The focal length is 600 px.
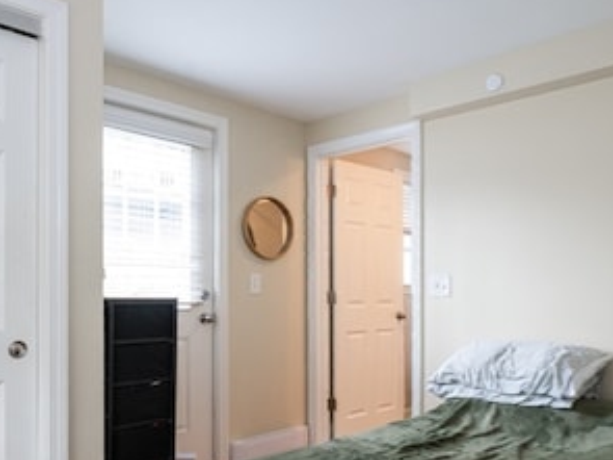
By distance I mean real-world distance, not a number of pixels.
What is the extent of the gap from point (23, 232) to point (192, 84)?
1650 mm

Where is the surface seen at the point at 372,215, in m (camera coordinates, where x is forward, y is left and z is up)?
(4.42, -0.48, 0.08)

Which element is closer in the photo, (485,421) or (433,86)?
(485,421)

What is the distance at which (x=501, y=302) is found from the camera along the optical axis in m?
3.10

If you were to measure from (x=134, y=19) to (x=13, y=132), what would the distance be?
0.89 m

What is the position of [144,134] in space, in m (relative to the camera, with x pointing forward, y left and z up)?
(3.34, 0.89, 0.50)

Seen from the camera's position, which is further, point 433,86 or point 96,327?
point 433,86

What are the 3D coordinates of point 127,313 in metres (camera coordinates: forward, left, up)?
(2.47, 0.76, -0.36)

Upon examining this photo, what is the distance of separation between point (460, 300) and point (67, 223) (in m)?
2.08

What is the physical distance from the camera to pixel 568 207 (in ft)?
9.66

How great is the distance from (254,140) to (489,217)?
1542mm

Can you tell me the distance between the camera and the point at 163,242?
11.1ft

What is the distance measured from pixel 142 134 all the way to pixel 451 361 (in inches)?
79.9

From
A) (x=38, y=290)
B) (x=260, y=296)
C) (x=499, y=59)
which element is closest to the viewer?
(x=38, y=290)

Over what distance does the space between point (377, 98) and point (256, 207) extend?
3.22 ft

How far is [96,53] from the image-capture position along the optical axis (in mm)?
2348

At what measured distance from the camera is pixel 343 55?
3.14 metres

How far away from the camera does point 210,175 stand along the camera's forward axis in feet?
11.9

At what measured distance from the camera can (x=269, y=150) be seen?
3979 mm

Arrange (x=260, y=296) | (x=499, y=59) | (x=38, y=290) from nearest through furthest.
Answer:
(x=38, y=290) → (x=499, y=59) → (x=260, y=296)

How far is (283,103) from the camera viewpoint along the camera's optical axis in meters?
3.84

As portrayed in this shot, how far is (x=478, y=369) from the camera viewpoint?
8.89ft

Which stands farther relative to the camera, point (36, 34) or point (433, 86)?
point (433, 86)
